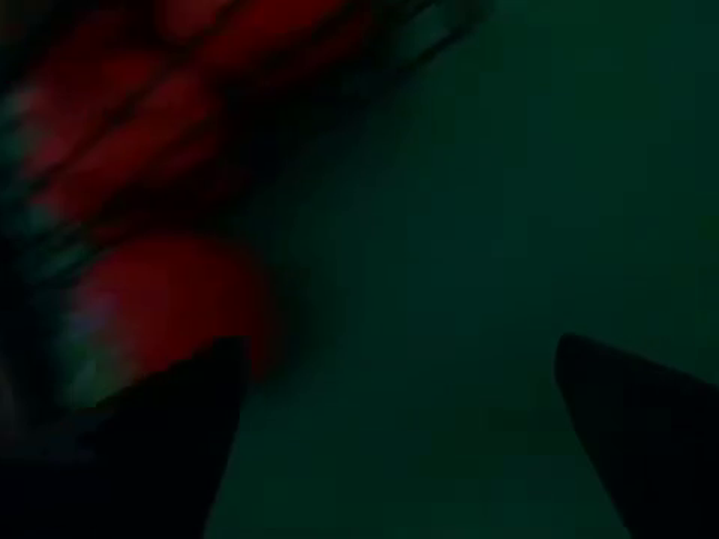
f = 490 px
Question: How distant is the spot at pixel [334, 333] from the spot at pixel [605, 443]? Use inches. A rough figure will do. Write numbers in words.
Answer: Four inches

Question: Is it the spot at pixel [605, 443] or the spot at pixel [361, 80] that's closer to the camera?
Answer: The spot at pixel [605, 443]

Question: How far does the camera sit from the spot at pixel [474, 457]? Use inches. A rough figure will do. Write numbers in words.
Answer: Six inches

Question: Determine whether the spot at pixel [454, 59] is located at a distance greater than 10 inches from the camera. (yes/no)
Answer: No

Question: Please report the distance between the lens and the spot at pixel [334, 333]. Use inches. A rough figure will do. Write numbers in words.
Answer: Seven inches

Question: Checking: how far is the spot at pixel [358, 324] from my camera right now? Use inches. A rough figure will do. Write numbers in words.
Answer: Seven inches

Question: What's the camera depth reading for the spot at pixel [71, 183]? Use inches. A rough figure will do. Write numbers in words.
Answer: Seven inches

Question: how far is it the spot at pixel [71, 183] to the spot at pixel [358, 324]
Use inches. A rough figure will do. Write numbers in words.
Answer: Four inches

